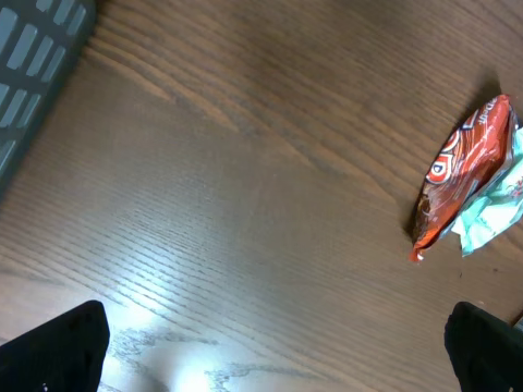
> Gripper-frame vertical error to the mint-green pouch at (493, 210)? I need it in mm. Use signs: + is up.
-71
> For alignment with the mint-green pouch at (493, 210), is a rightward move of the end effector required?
yes
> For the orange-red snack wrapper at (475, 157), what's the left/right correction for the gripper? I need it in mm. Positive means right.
176
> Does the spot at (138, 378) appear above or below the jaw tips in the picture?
below
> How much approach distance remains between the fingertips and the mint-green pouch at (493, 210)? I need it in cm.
19.6
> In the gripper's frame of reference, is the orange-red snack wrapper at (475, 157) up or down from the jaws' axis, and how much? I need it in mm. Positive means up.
-33
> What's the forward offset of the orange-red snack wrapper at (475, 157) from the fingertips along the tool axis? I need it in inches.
8.8
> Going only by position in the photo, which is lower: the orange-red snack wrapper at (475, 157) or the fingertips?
the fingertips
